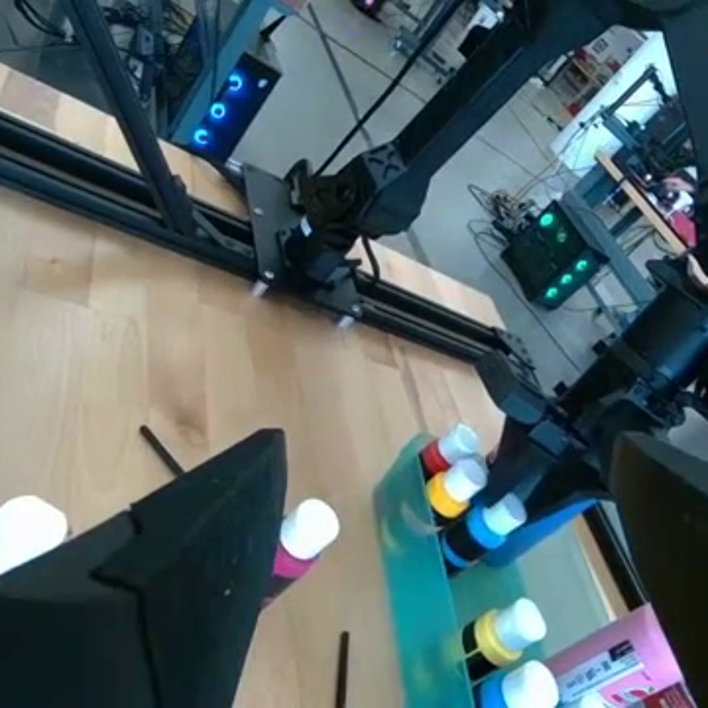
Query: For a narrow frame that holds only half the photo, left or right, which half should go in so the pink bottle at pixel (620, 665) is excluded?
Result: Left
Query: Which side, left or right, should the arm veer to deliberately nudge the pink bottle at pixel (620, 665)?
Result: Right
